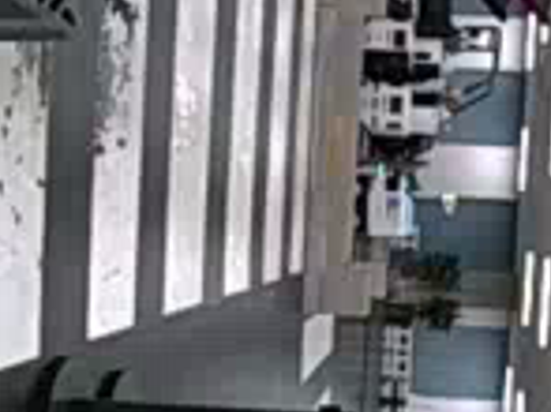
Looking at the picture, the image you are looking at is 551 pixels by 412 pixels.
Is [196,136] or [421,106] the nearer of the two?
[196,136]

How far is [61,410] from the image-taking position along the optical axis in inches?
100.46

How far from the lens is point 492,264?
12.746 m

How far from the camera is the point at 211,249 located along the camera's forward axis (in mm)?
4155

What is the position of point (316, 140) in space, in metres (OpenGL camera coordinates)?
(0.381, 0.575, -7.245)

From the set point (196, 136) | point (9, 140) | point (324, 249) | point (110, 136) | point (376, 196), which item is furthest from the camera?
point (376, 196)

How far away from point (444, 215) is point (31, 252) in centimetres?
1112.0

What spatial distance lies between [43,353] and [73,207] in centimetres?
46.3

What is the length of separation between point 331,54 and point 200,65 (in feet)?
12.852

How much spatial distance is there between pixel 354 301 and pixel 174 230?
13.538ft

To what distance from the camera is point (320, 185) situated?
7.551 metres

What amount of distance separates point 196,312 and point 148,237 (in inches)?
31.70

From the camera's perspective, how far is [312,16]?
661.3 centimetres

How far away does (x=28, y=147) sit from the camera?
234.1 centimetres

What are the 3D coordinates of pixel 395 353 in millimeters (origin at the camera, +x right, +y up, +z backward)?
(1950, -2398, -12894)

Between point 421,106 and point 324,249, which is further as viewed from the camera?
point 421,106

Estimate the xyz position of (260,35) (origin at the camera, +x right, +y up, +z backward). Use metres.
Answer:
(-0.072, 0.989, -4.850)

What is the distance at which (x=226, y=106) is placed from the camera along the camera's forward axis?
4276 millimetres

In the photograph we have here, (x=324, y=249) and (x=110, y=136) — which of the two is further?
(x=324, y=249)

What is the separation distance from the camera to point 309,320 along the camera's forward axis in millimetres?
7519

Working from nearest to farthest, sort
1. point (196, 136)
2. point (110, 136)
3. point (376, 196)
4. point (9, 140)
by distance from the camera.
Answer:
point (9, 140) < point (110, 136) < point (196, 136) < point (376, 196)

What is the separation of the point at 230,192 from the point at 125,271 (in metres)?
1.452

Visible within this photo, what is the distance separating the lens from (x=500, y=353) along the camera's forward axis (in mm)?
12690
